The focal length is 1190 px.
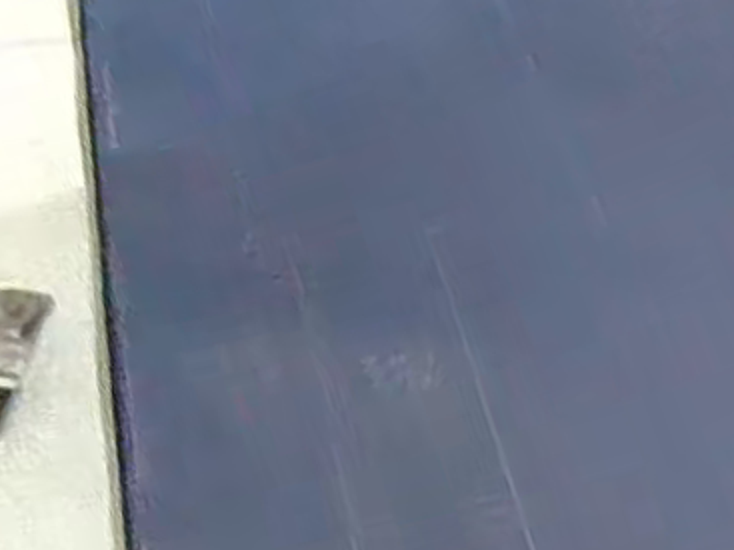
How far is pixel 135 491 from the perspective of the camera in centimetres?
51.7

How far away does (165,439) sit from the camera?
0.540 meters

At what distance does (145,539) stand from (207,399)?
0.083 metres

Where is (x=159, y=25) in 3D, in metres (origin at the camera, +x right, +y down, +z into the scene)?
(-0.143, -0.171, 0.808)

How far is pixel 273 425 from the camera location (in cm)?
56.2

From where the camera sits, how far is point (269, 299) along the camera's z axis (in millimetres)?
616

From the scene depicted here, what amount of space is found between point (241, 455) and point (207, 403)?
3.2cm

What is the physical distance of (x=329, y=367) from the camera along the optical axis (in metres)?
0.598

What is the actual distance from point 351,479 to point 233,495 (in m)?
0.058

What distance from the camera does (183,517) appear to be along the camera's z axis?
0.518 meters

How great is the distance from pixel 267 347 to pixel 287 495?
0.275 feet

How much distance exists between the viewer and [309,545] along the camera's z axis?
0.524 metres

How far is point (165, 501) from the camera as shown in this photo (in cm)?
52.1

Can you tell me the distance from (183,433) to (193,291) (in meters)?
0.092

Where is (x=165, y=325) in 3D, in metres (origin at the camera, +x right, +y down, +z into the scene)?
(-0.100, 0.025, 0.583)

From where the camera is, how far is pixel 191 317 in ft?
1.947

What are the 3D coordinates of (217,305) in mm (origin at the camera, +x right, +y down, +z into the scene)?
(-77, 15, 603)
